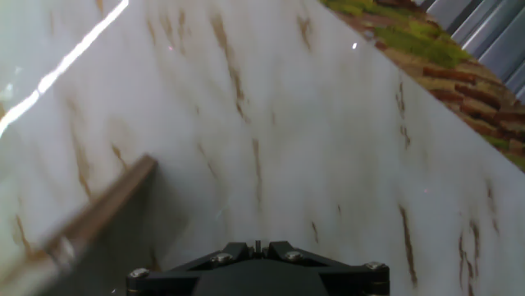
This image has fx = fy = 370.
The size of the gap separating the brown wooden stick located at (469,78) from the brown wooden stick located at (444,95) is 0.012 metres.
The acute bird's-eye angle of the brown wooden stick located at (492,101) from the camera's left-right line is 25°.
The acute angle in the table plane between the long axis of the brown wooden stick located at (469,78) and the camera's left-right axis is 11°.
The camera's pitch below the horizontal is 87°.
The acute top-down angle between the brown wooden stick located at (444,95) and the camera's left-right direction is 9°.
